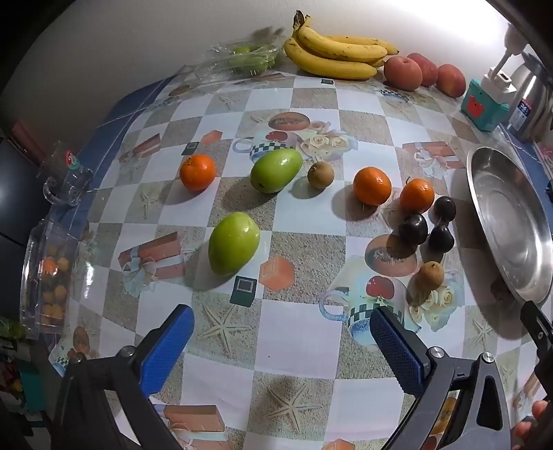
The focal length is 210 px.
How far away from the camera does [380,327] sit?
0.093 meters

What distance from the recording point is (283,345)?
156 mm

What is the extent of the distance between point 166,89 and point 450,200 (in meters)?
0.569

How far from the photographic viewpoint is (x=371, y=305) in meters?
0.159

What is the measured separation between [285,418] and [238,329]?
3.51 inches

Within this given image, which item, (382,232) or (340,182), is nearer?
(382,232)

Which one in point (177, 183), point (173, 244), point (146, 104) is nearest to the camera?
point (173, 244)

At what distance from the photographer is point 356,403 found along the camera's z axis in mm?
131

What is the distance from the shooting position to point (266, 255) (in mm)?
184

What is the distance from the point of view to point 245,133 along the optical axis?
241mm

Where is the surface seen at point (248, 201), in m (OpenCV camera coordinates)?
(-0.031, -0.041, 0.206)

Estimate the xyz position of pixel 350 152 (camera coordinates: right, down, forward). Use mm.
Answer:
(79, -103, 214)

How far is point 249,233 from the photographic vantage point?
0.162m

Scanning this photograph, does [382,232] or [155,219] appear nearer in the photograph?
[382,232]

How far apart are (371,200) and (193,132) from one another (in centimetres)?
25.4

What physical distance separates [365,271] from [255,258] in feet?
0.312

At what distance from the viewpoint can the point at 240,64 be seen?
27.7cm

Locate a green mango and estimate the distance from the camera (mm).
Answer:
(234, 244), 156 mm
